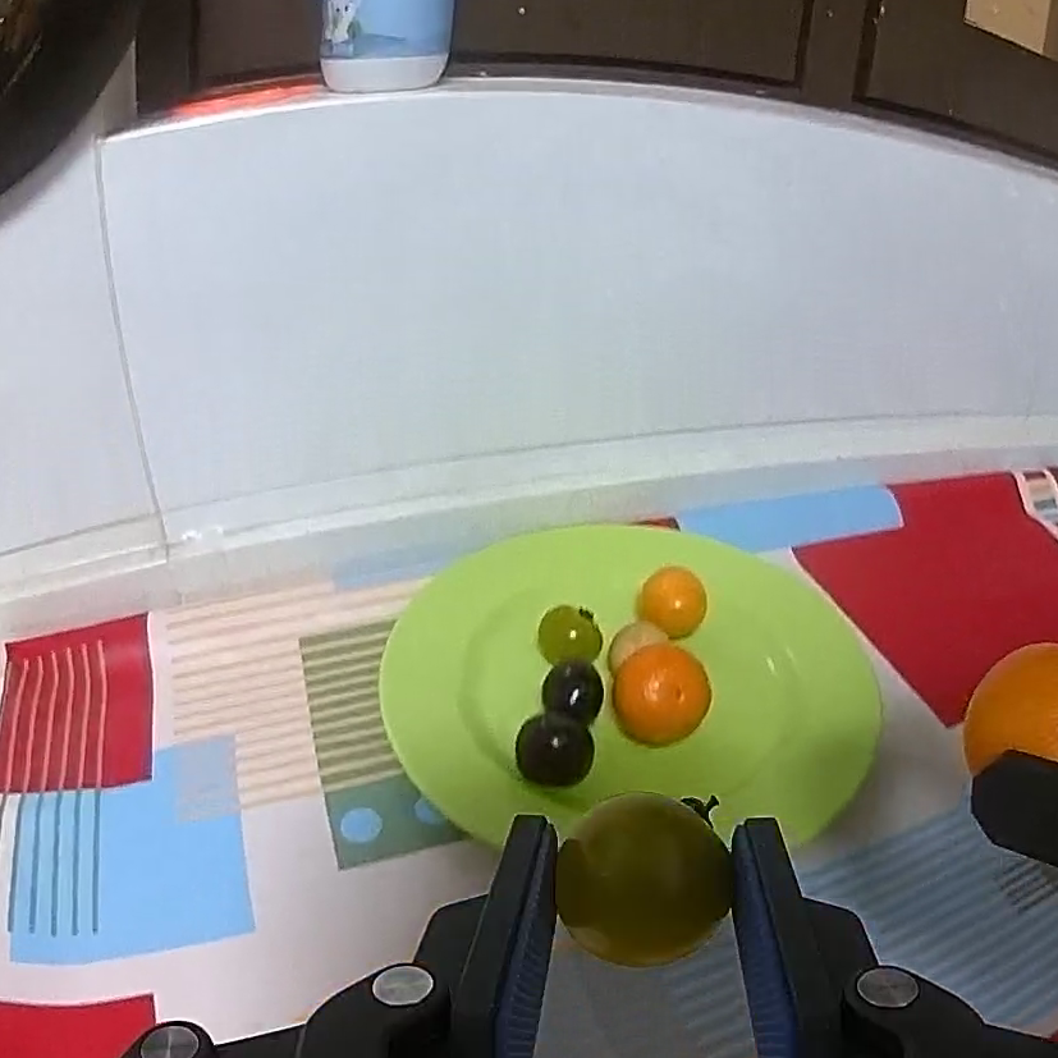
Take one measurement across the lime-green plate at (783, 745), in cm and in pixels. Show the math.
Real size ≈ 21.7 cm
Edges: (380, 685), (876, 685)
Size in pixels = 876 − 380 = 496 px
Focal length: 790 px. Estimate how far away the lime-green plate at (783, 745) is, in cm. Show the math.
Distance from the camera = focal length × real size ÷ size in pixels = 790 × 21.7 ÷ 496 = 34.6 cm
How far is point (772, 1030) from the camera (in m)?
0.08
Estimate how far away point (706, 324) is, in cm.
38.9
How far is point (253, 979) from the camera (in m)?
0.23
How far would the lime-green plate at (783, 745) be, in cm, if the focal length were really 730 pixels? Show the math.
Distance from the camera = focal length × real size ÷ size in pixels = 730 × 21.7 ÷ 496 = 31.9 cm
